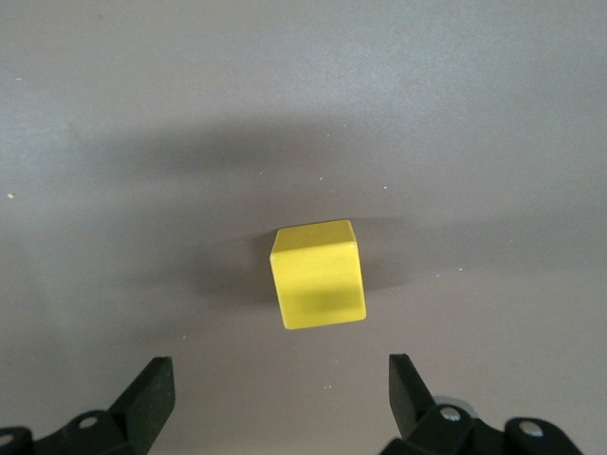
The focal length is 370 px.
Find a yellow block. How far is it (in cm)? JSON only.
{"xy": [315, 261], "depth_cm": 20.8}
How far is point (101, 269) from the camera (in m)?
0.27
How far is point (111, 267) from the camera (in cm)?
26.4
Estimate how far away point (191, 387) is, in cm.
29.4
